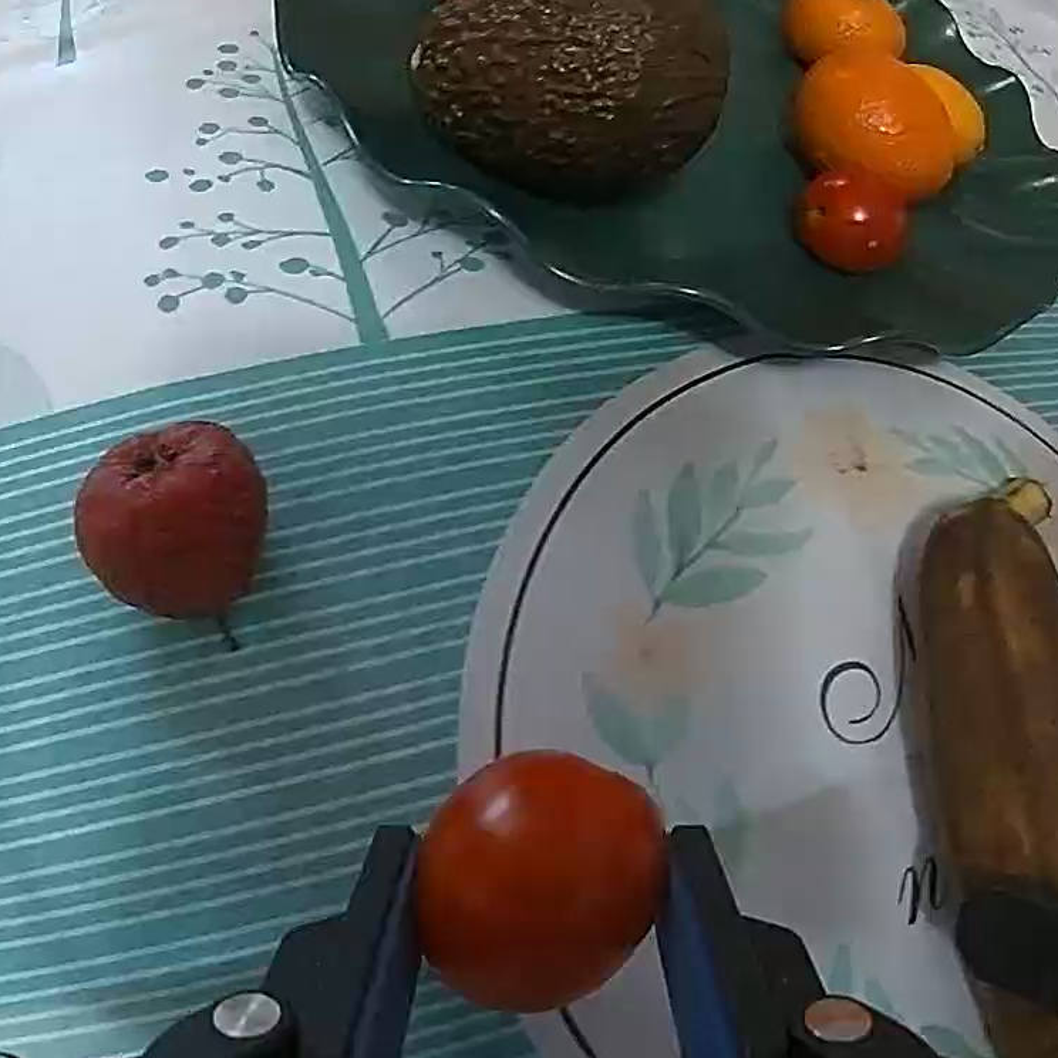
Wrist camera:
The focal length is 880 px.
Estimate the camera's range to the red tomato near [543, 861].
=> Roughly 10.6 cm.
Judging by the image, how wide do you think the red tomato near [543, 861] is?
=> About 3.3 cm across.
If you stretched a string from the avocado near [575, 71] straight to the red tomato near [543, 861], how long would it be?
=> Around 14.4 cm, point to point.
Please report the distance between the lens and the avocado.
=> Close to 14.6 cm.
